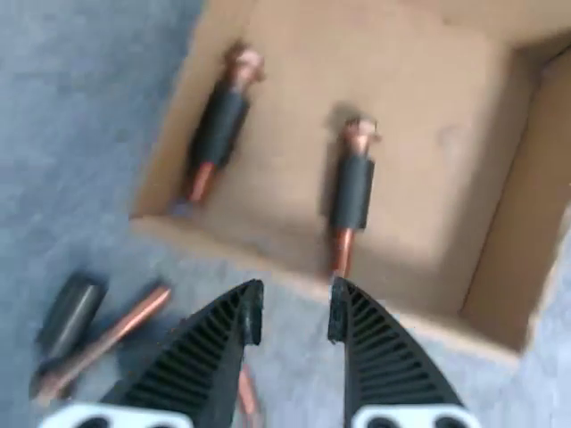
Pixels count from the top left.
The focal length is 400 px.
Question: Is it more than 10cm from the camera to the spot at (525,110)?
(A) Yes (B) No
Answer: A

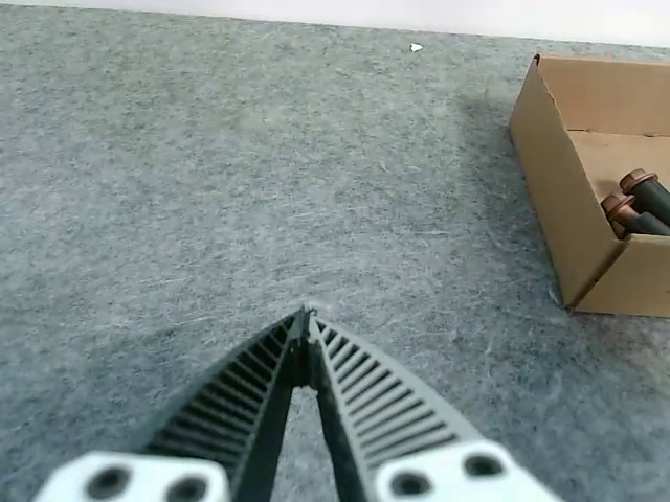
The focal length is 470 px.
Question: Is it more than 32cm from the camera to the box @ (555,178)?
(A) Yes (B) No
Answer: B

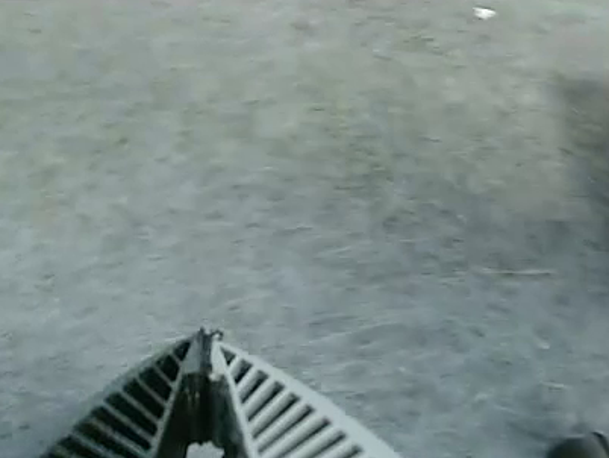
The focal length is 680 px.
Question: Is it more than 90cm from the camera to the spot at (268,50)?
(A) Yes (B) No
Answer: B

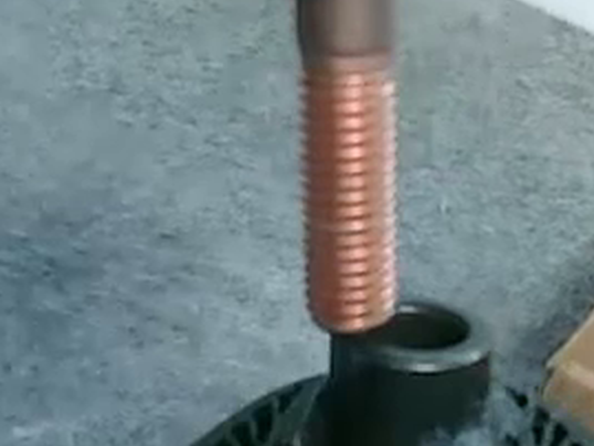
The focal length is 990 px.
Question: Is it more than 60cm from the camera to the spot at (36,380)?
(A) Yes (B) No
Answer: B

